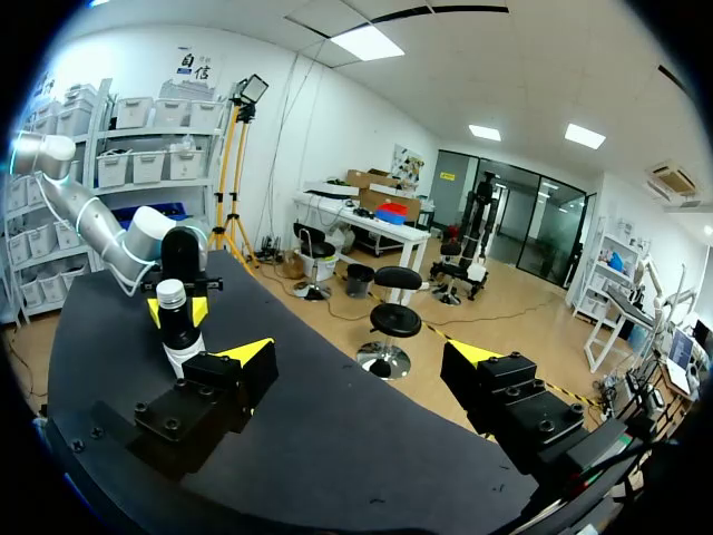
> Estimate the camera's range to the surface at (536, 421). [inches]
1.7
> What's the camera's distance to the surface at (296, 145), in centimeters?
235.0
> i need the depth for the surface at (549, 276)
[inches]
147.1
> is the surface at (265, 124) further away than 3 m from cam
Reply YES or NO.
NO
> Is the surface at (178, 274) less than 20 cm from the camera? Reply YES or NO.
NO
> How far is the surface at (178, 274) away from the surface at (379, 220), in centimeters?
188.3
